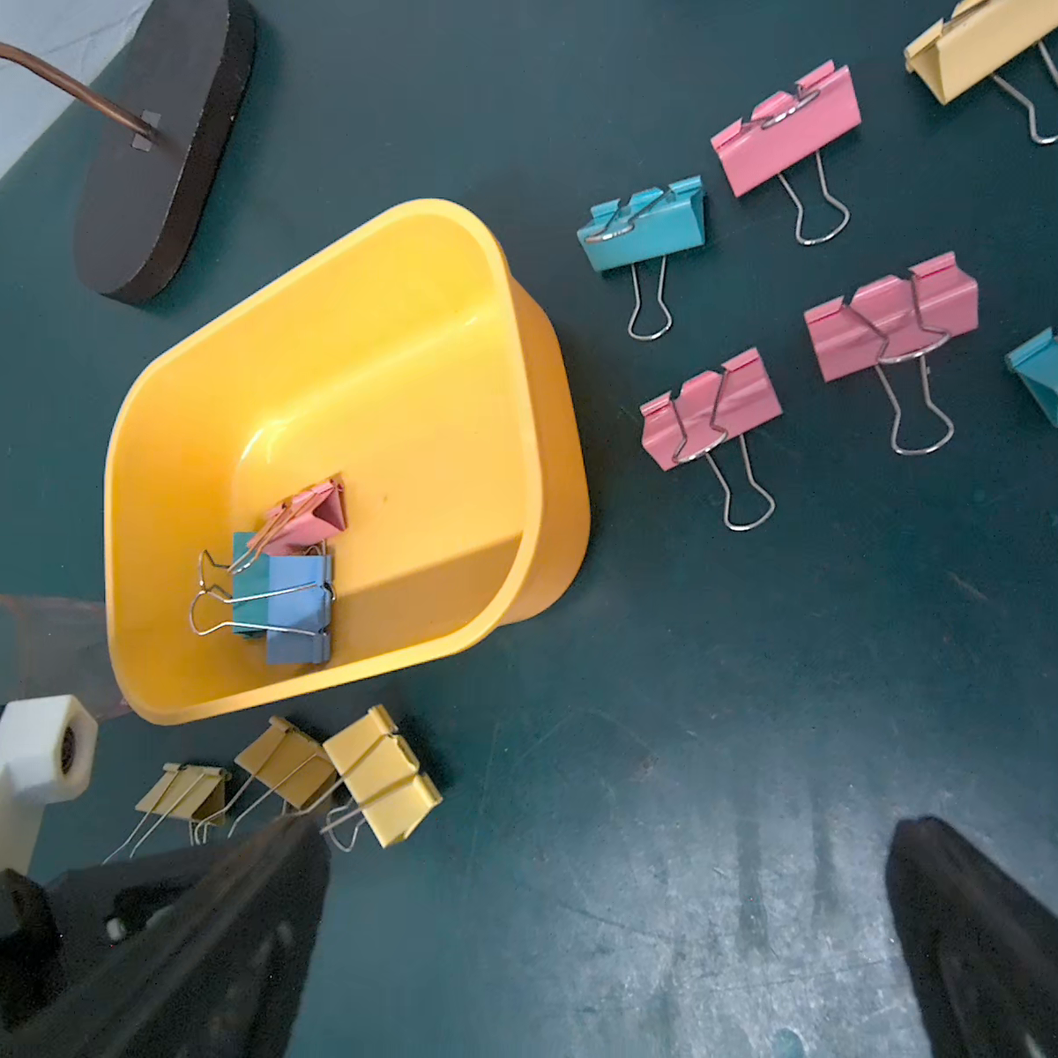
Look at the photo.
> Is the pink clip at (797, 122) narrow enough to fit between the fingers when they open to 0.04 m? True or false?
true
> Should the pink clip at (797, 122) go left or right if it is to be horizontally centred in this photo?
left
